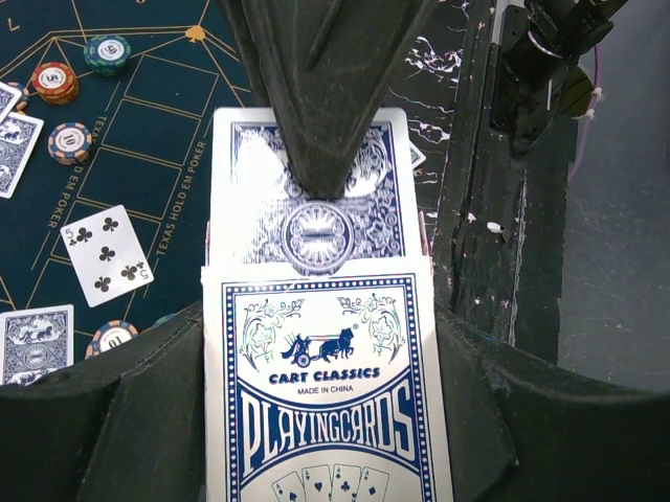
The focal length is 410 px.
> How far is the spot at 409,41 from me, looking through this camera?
11.6 centimetres from the camera.
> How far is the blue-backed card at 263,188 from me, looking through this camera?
12.4 centimetres from the camera.
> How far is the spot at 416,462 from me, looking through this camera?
7.0 centimetres from the camera.
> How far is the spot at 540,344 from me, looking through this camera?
43.8 centimetres from the camera.
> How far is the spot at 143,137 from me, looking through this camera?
43.8 centimetres from the camera.
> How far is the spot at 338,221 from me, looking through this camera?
12.3 centimetres from the camera.
